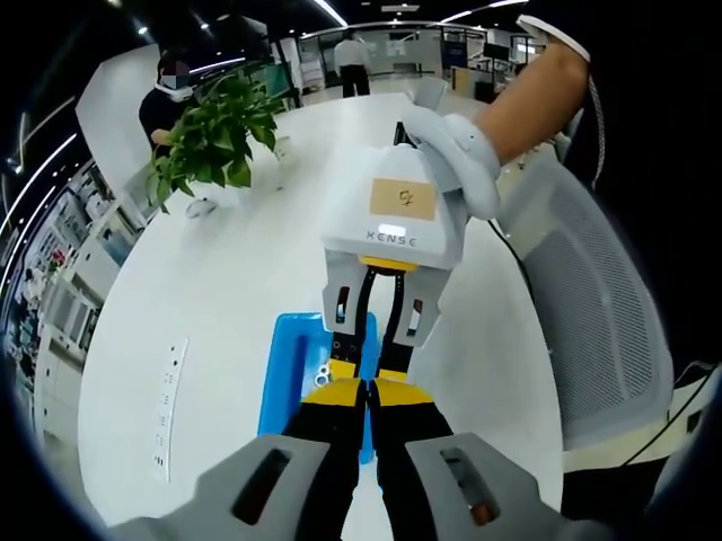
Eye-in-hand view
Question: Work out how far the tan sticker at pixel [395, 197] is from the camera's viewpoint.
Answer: Around 9 cm

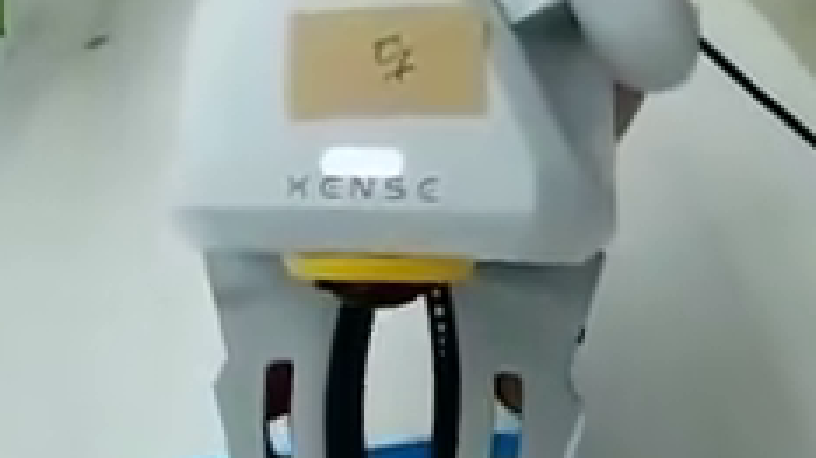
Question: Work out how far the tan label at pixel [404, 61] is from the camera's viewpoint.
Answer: Around 9 cm

